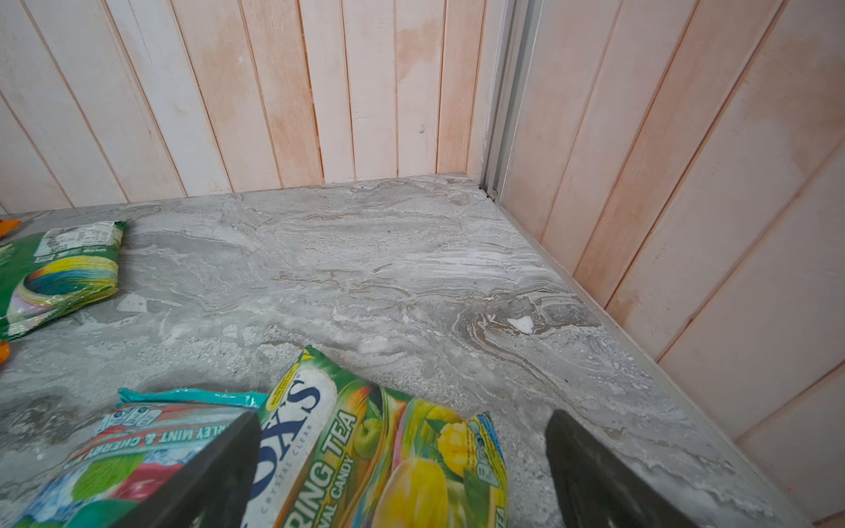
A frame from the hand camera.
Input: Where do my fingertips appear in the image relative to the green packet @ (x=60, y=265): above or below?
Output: below
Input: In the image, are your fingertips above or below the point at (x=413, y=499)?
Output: above
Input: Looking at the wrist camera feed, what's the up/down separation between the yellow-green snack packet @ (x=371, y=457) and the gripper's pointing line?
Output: 68 millimetres down
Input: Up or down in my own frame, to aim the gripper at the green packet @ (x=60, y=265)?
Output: down
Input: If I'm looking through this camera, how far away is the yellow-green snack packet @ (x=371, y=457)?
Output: 154 millimetres
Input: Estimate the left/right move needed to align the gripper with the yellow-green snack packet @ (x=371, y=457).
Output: 14 millimetres to the left
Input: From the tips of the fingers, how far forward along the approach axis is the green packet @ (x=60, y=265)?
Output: 190 millimetres
